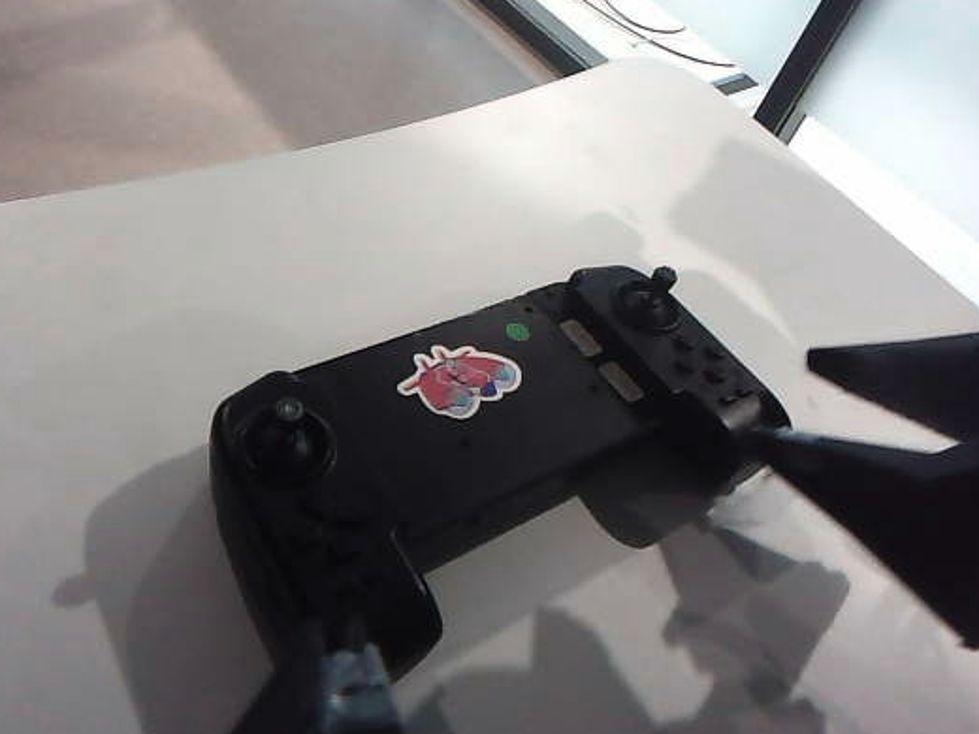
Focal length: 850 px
the red cartoon sticker at column 454, row 381 or the controller at column 366, row 465 nearest fingertips: The controller.
